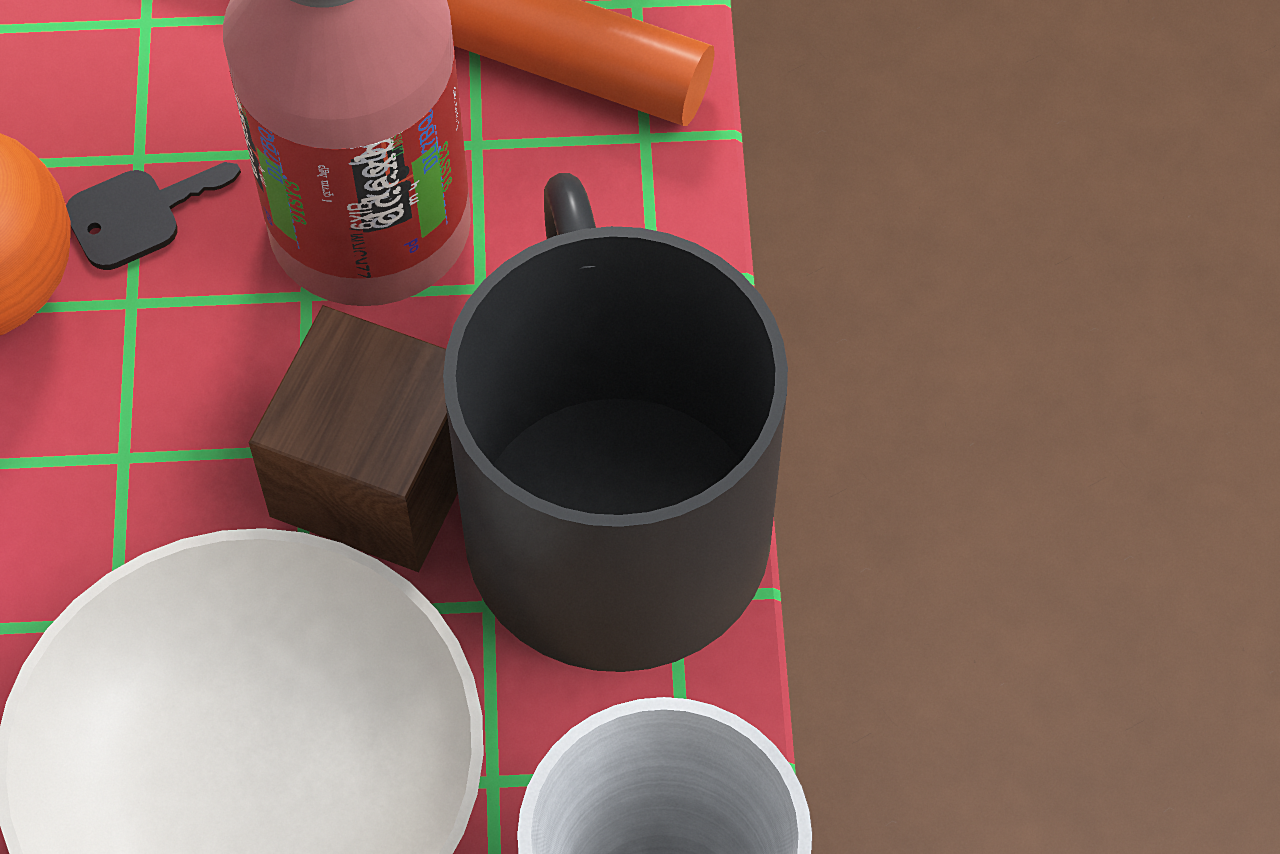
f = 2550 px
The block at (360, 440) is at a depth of 65 centimetres.
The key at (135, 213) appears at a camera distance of 73 centimetres.
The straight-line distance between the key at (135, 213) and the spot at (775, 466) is 22 centimetres.
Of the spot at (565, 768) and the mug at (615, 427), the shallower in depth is the spot at (565, 768).
